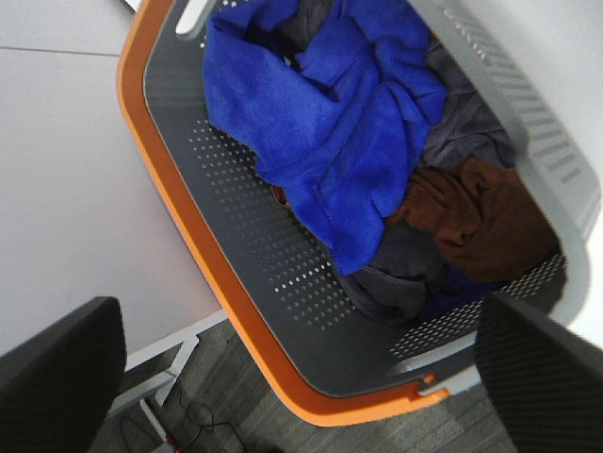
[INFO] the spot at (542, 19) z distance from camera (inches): 15.5
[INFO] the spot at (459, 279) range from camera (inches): 16.7
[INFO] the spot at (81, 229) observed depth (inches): 19.0
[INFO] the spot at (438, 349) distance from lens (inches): 13.8
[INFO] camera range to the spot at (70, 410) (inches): 3.7
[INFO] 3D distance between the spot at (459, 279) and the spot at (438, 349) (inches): 3.7
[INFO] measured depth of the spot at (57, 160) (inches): 20.2
